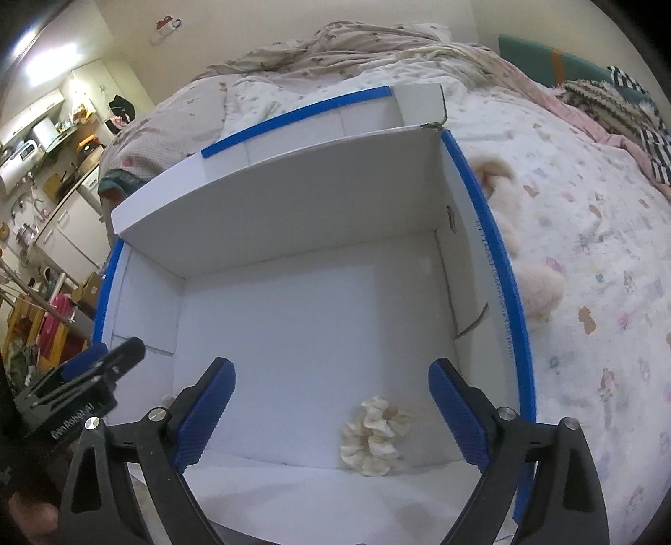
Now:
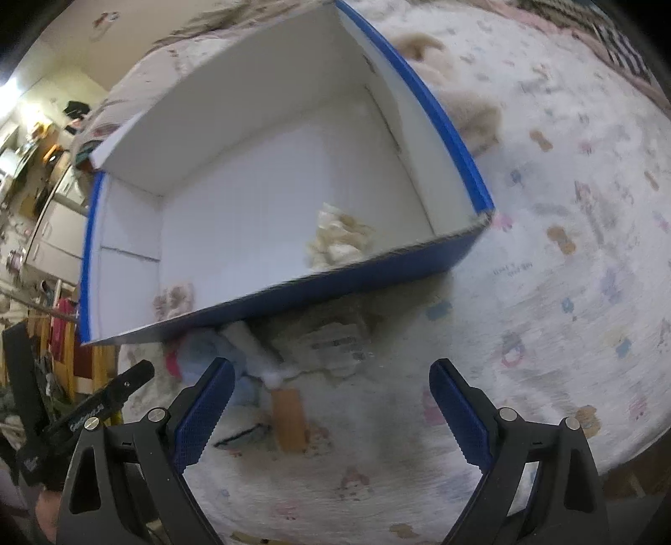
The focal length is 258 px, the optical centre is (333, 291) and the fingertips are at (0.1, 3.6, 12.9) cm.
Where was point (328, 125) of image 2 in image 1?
[385, 273]
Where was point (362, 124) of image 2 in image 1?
[423, 286]
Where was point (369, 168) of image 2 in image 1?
[421, 347]
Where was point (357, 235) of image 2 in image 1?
[398, 428]
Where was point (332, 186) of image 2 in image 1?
[379, 359]
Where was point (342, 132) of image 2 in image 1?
[400, 289]
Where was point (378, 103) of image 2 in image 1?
[445, 262]
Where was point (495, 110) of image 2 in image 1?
[560, 297]
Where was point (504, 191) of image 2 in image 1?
[539, 378]
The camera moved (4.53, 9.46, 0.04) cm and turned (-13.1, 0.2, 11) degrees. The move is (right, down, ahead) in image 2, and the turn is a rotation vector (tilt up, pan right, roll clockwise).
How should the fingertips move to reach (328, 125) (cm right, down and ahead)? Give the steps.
Same point in image 1: (385, 273)
Lens distortion: too large to triangulate
Depth by eye: about 22.9 cm
Right of the camera: about -0.5 cm
Down from the camera: about -17.2 cm
Offset = (right, down, depth) - fingertips = (-0.5, -17.2, 22.9) - (0.1, 3.6, 12.9) = (-0.6, -20.8, 10.0) cm
Between the fingers? no
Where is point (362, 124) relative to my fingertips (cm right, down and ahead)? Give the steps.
Same point in image 1: (423, 286)
Lens distortion: too large to triangulate
Depth by eye: about 21.6 cm
Right of the camera: about 2.9 cm
Down from the camera: about -16.5 cm
Offset = (right, down, depth) - fingertips = (2.9, -16.5, 21.6) - (0.1, 3.6, 12.9) = (2.8, -20.1, 8.7) cm
Between the fingers? no
